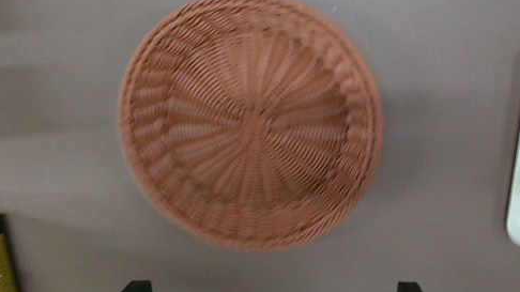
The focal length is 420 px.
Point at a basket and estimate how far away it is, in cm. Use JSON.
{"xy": [253, 106], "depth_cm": 50.0}
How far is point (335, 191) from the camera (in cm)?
49.9
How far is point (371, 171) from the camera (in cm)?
46.8
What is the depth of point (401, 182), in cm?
52.9
